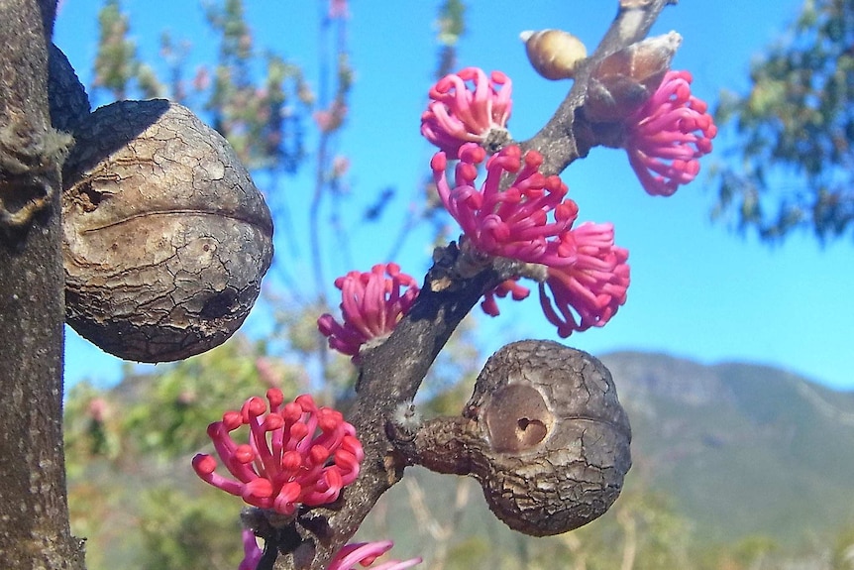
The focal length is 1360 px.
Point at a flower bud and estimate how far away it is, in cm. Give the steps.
Position in the image: (629, 77)
Edge pixels: (587, 116), (678, 34)
Apparent span = √((678 - 587)² + (116 - 34)²) = 122 px
Real span ≈ 1.5 cm
Distance = focal length · real span / apparent span = 1360 · 1.5 / 122 = 16.7 cm
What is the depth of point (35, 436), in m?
0.118
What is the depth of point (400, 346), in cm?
15.8
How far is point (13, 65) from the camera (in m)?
0.111
